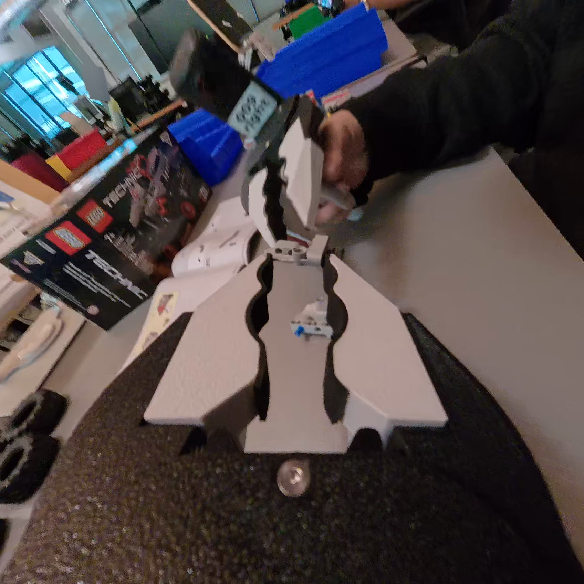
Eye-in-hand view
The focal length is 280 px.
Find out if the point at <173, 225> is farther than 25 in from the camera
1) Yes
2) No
2
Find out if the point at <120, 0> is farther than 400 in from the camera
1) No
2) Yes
1
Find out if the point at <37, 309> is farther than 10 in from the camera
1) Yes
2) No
1
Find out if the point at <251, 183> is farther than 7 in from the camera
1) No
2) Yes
2
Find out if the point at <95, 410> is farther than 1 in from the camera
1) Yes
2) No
1
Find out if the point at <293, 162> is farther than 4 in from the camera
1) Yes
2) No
1
